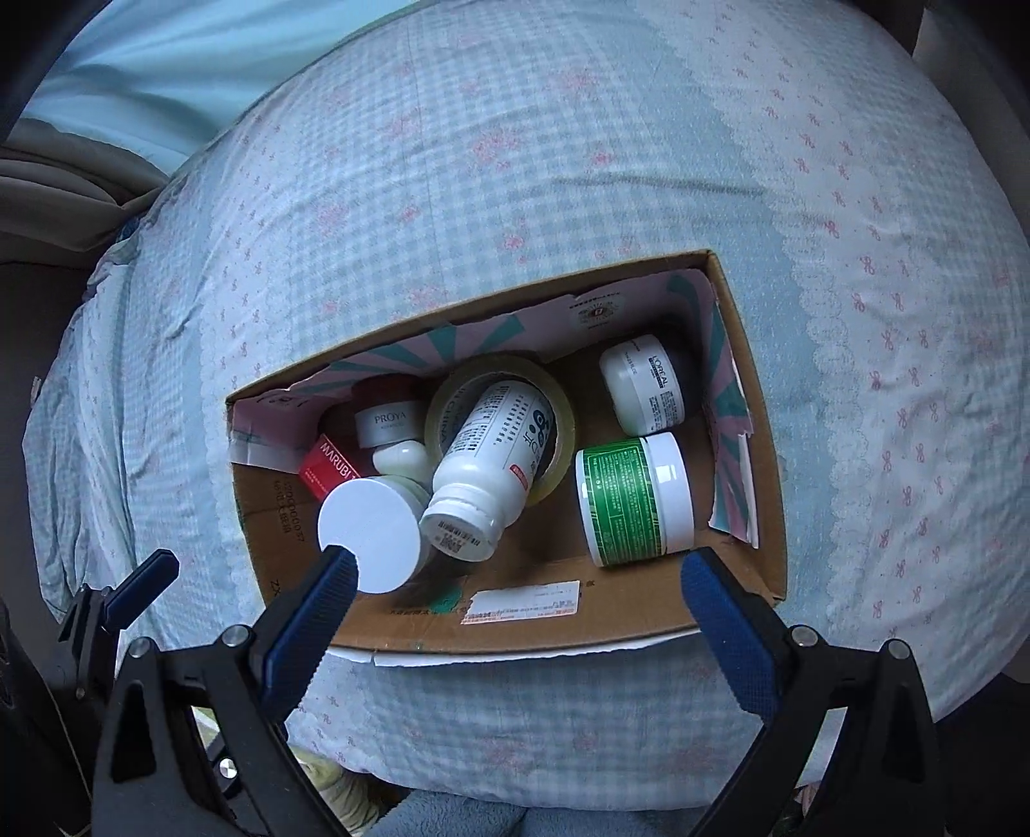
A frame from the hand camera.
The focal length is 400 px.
**Measured side to side, is the white pill bottle seen at x=484, y=475 larger than 3 cm? Reply YES or NO.**
YES

**camera to the small white jar seen at x=631, y=487 distance pls
Tell me briefly.**
Close to 18.3 cm.

**Of the two, the white pill bottle seen at x=484, y=475 and the tape roll seen at x=463, y=387, which is closest to the camera? Tell me briefly.**
It's the white pill bottle.

**What is the Euclidean distance between the small white jar seen at x=631, y=487 and the white pill bottle seen at x=484, y=475? Tell me briefly.**
~7.0 cm

**how far is it the tape roll seen at x=463, y=387 to the cardboard box seen at x=624, y=606
Tell me briefly.**
Best guess: 15.4 cm.

**What distance is the cardboard box seen at x=624, y=606 from the camera at? Tell me briefly.**
That's 17.6 cm.

